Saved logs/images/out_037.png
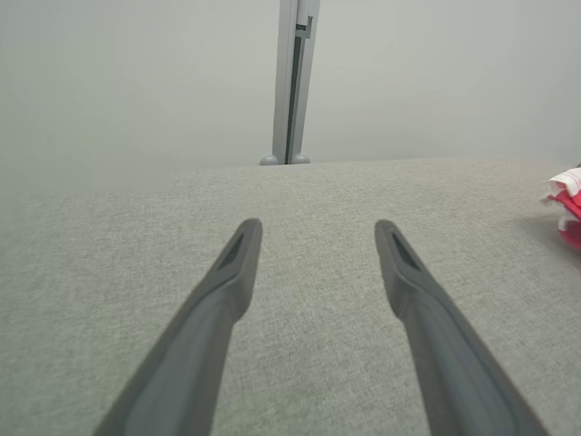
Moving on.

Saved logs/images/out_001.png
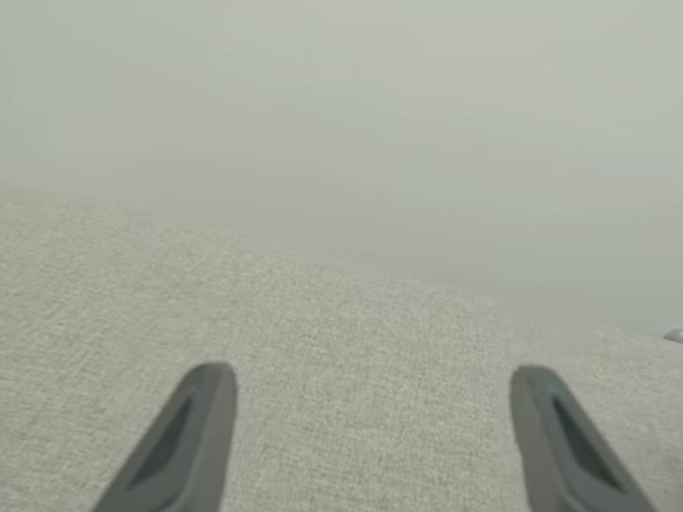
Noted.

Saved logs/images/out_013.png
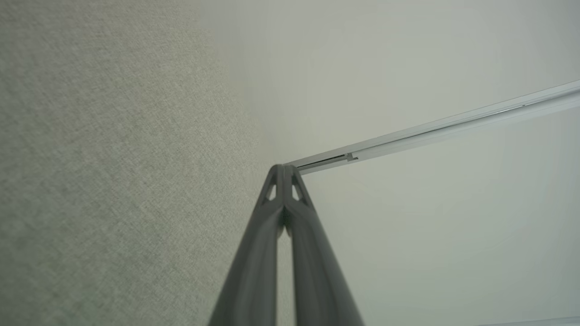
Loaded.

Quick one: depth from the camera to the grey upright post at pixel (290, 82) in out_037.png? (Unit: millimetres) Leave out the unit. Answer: 564
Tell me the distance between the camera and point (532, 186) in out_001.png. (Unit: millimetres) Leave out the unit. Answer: 676
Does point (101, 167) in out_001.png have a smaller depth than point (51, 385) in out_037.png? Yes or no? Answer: no
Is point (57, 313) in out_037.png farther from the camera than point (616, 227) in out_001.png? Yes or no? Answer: no
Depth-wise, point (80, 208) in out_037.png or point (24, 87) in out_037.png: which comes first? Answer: point (80, 208) in out_037.png
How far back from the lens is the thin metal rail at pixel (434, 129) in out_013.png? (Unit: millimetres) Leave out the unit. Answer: 646
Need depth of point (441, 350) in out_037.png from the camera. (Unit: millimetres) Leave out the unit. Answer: 60
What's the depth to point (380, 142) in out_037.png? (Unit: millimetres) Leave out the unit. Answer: 689
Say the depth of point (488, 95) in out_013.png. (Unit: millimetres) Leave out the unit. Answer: 576
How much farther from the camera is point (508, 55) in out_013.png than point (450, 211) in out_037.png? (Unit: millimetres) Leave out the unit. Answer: 261
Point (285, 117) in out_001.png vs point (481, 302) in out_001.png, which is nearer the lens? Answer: point (481, 302) in out_001.png
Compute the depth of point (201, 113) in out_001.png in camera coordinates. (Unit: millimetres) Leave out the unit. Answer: 725
